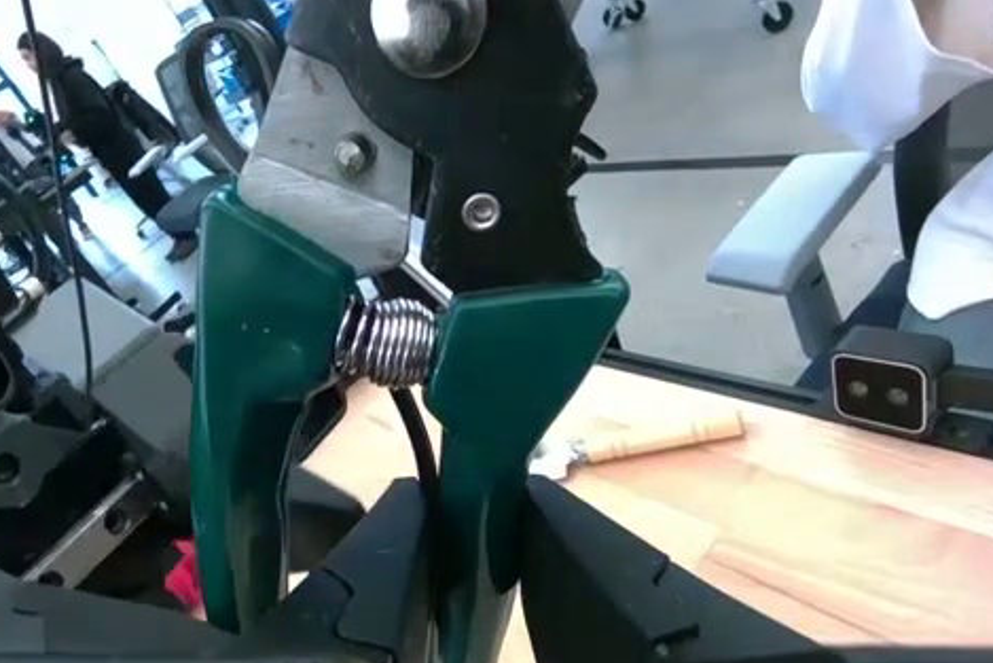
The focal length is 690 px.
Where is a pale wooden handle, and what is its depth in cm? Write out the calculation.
Location: (644, 439)
Edge pixels: (576, 452), (741, 422)
Span in the image = sqrt((741 - 576)^2 + (452 - 422)^2) = 168 px
True span ≈ 10.1 cm
Depth = focal length * true span / span in the image = 690 * 10.1 / 168 = 41.5 cm
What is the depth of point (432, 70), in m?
0.078
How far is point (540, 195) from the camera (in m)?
0.081
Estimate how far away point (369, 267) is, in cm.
8.4
